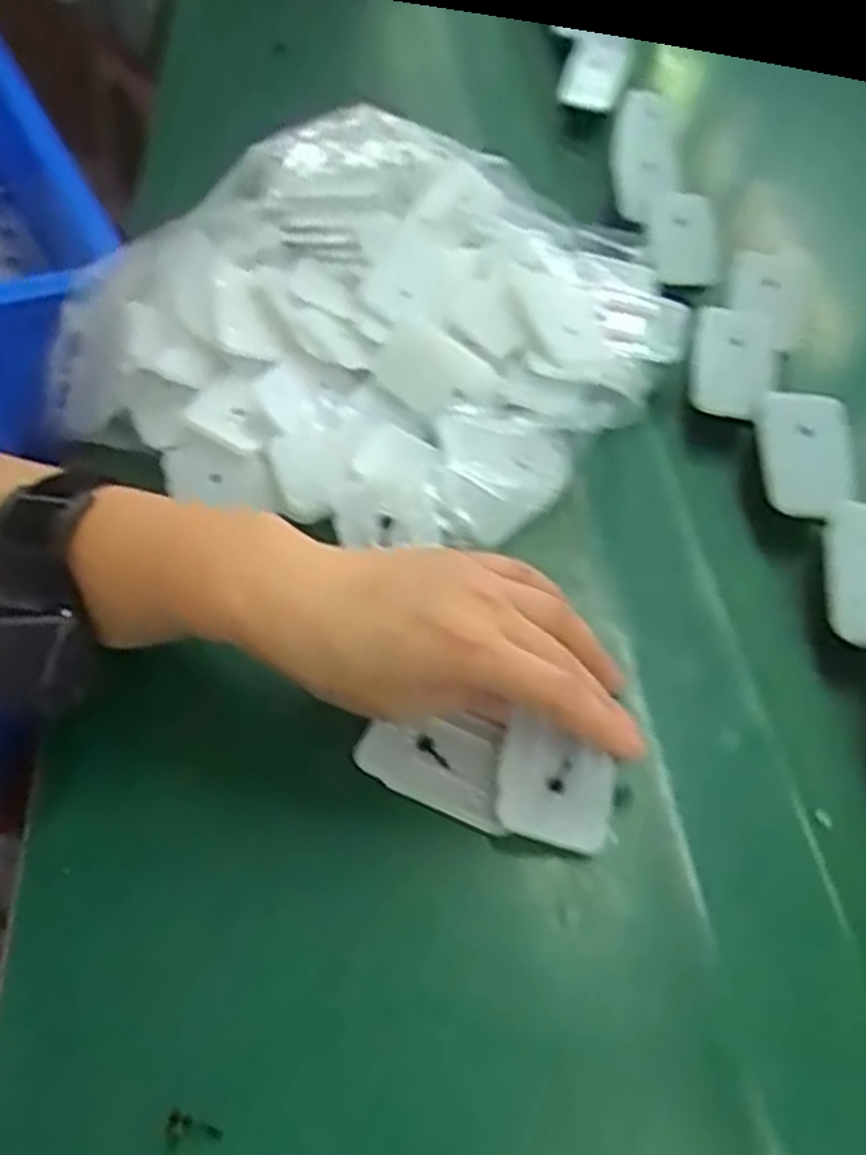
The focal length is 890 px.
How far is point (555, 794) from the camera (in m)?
0.34
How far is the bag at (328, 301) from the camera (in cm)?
48.5
